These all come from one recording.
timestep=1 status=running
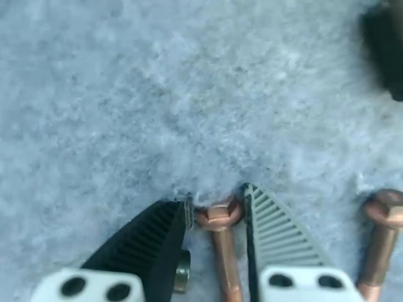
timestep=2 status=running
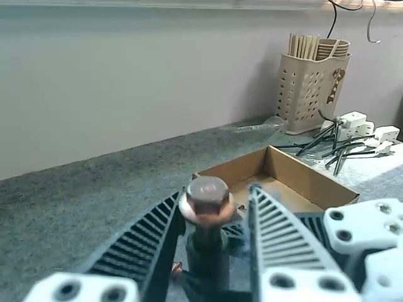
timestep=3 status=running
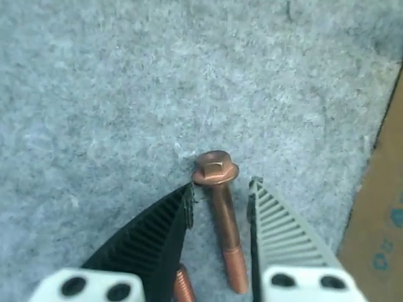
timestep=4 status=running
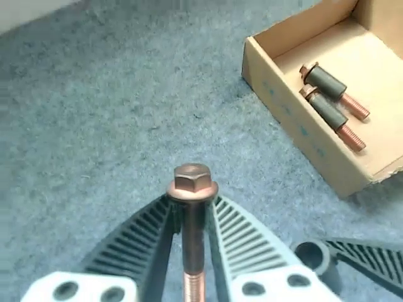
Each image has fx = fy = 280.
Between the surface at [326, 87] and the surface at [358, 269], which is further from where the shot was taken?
surface at [326, 87]
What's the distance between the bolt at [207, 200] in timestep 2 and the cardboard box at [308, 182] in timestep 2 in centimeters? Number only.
34.0
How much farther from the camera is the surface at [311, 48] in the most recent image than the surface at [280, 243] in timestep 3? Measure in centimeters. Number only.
21.4
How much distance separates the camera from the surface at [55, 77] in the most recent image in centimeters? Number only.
30.9
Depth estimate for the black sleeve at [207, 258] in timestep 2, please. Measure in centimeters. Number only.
12.1
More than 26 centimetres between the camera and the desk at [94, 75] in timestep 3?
Nope.
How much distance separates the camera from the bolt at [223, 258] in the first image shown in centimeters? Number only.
12.1
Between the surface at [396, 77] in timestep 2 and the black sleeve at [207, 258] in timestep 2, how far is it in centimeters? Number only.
112.7
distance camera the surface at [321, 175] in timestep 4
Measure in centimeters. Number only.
24.8
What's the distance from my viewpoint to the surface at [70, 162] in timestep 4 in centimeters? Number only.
27.0
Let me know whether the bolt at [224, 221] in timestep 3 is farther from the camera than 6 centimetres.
Yep.
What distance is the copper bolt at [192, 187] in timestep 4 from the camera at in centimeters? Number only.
10.7
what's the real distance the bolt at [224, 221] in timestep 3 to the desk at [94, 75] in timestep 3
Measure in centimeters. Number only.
8.2
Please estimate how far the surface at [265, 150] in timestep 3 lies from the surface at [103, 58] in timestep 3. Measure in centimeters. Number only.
8.0
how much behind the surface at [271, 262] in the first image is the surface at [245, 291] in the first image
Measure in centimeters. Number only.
4.8
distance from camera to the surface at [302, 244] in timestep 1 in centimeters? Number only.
8.9
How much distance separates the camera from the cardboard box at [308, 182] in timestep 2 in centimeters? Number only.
41.2
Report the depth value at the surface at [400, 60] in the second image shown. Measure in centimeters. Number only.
94.4
